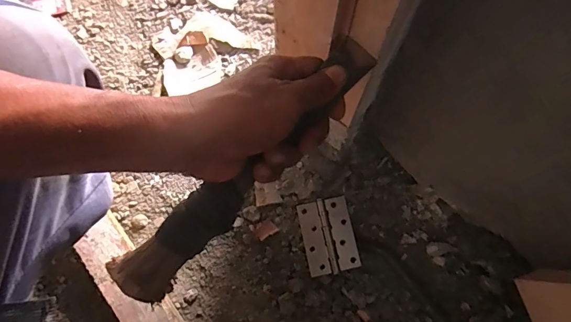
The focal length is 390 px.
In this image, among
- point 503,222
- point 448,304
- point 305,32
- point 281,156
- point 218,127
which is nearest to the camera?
point 218,127

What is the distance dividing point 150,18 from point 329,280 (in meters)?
0.541

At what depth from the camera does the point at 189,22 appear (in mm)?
690

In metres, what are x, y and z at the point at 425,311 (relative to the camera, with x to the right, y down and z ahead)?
(0.188, 0.202, 0.528)

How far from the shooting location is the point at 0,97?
0.220m

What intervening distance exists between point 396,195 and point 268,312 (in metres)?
0.241

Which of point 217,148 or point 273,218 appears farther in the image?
point 273,218

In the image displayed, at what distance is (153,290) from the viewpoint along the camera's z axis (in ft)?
0.942

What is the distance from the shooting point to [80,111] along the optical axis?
0.228m

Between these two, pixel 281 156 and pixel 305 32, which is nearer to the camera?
pixel 281 156

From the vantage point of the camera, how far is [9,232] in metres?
0.280

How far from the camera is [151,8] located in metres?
0.707

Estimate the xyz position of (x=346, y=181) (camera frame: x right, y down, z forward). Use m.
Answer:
(0.087, 0.029, 0.567)

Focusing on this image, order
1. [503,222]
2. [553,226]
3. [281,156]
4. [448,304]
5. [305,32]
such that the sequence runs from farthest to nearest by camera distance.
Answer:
[448,304] → [503,222] → [553,226] → [305,32] → [281,156]

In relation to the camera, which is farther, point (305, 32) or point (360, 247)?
point (360, 247)

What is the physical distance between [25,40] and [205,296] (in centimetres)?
38.5

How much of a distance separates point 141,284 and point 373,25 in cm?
24.4

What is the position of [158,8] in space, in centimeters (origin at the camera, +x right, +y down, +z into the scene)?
(-22.7, -27.3, 70.7)

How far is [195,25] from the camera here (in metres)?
0.685

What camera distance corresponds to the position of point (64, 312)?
1.741 ft

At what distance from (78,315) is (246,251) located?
24.1 centimetres

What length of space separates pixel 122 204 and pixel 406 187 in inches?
16.31

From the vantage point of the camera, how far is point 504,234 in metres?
0.450
